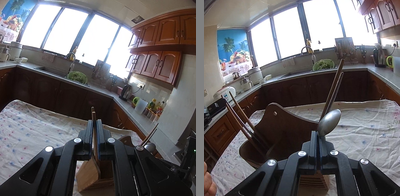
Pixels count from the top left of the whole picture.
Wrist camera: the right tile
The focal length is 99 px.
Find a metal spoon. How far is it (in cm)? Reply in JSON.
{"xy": [330, 122], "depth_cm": 10.4}
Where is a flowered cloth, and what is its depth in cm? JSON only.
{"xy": [378, 134], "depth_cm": 25.5}
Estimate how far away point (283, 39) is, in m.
1.537
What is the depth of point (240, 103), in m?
0.918
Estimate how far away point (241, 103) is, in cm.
93.1
